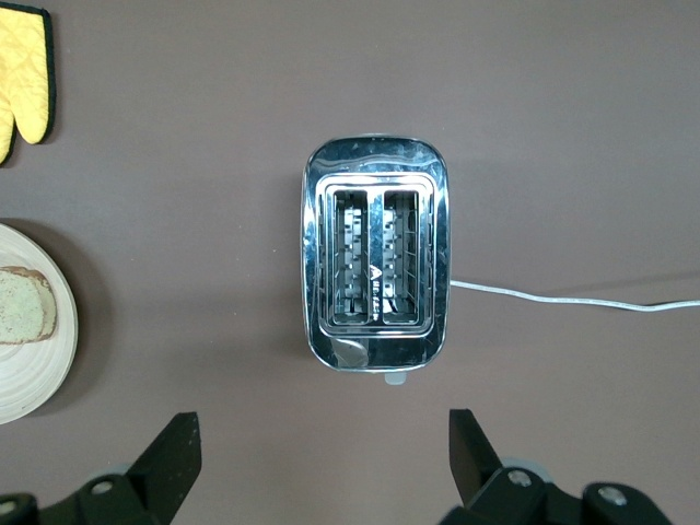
Operator: How far does the camera sit from the spot at pixel (19, 265)? Measure in cm. Return JSON.
Robot: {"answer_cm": 59.7}
Operator: how far is it the spot at pixel (637, 439) to the spot at pixel (574, 153)
Measure in cm. Return JSON.
Robot: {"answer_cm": 44.6}
Operator: Depth of the spot at pixel (574, 153) from the viewer? Measure in cm. Return JSON.
Robot: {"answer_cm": 60.8}
Operator: What's the depth to the spot at pixel (462, 354)? Measure in cm. Return JSON.
Robot: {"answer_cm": 63.4}
Operator: How far away does the spot at pixel (20, 253) sit from the point where this was shot? Measure in cm. Return JSON.
Robot: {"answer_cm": 59.2}
Operator: Give an estimate of the distance between the spot at pixel (462, 354) and the spot at pixel (373, 489). Measure in cm. Return JSON.
Robot: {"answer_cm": 25.2}
